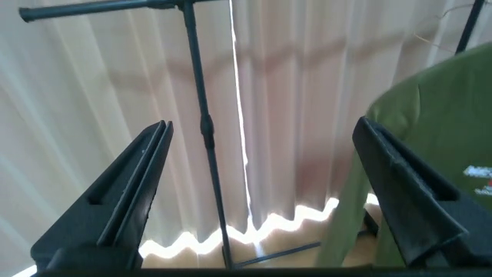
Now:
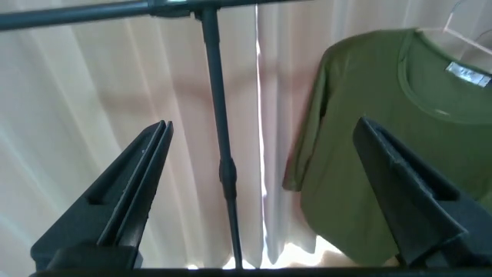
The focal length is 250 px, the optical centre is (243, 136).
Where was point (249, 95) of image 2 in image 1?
[228, 74]
